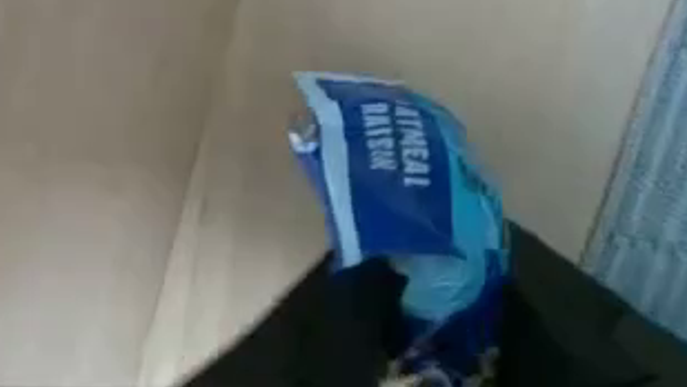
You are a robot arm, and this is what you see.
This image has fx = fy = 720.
The z-distance from the camera to the blue granola bar at column 396, row 170 is 8.9 centimetres.
The depth at the surface at column 147, row 167 is 11.7 centimetres.
The depth of the surface at column 336, row 23 is 11.4 centimetres.
